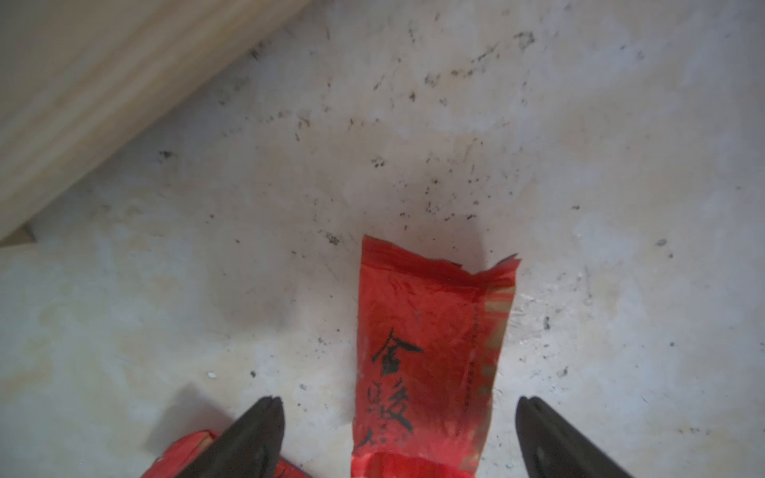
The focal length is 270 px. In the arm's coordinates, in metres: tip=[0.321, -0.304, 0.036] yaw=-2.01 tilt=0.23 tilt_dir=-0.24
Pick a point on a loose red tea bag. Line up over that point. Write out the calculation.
Loose red tea bag: pixel (430, 351)
Spot straight below the gripper: (392, 405)
Error right in the picture ≈ 0.012 m
Error up in the picture ≈ 0.026 m
Picture right, in the arm's axes = (cos(yaw), sin(yaw)) = (cos(-2.01), sin(-2.01)) = (-0.425, -0.905)
Picture up, in the arm's axes = (-sin(yaw), cos(yaw)) = (0.905, -0.425)
Move = error right × picture right + error up × picture up = 0.012 × (-0.425, -0.905) + 0.026 × (0.905, -0.425) = (0.018, -0.022) m
Target = tip + move = (0.321, -0.304) + (0.018, -0.022) = (0.339, -0.326) m
Distance to move = √(0.018² + (-0.022)²) = 0.028 m
Lined up already (within 0.02 m)? 0.028 ≥ 0.02, so no
